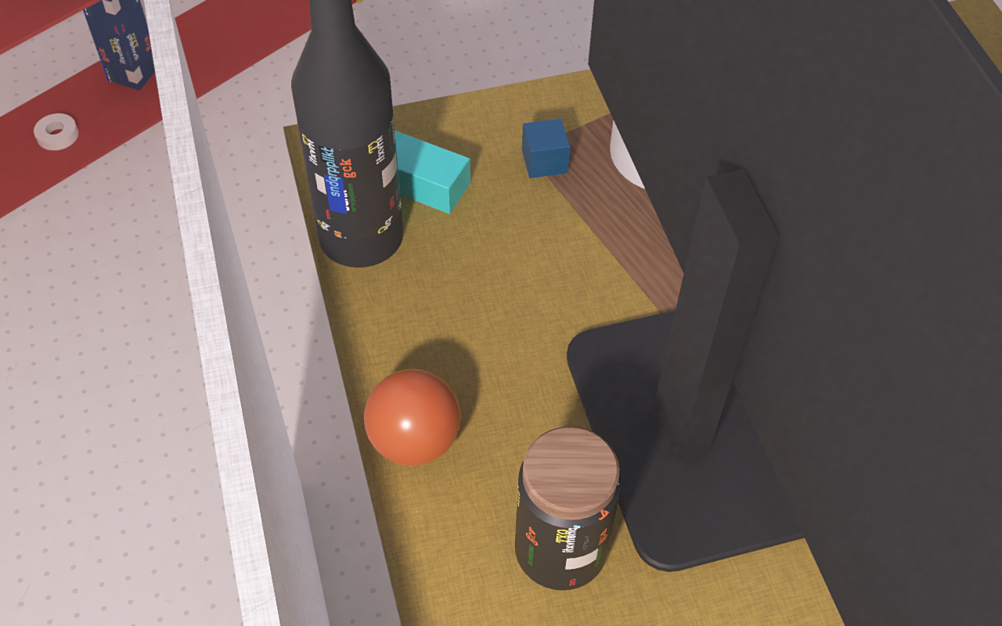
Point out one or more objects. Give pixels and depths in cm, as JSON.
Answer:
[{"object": "monitor", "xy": [812, 296], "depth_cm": 68.1}, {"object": "ball", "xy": [412, 417], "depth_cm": 87.5}]

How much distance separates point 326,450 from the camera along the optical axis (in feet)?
5.781

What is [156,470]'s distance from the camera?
68.46 inches

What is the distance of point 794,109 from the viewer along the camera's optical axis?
0.653 meters

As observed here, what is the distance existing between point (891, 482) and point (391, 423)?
0.378 m

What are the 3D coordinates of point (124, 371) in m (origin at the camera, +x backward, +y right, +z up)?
(-1.837, -0.582, -0.090)

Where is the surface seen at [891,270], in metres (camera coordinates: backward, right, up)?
(-0.586, 0.193, 0.021)

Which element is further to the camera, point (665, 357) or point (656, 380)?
point (656, 380)

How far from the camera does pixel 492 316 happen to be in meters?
1.013

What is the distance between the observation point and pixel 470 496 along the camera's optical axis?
0.914m

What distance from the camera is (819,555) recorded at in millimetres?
755

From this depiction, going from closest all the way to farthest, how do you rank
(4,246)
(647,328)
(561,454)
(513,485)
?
(561,454) → (513,485) → (647,328) → (4,246)

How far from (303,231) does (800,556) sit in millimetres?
1286

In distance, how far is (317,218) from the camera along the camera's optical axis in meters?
1.013

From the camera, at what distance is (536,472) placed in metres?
0.780

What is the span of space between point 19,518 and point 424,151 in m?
0.978

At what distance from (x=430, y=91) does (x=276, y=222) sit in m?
0.405

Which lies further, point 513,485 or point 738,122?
point 513,485
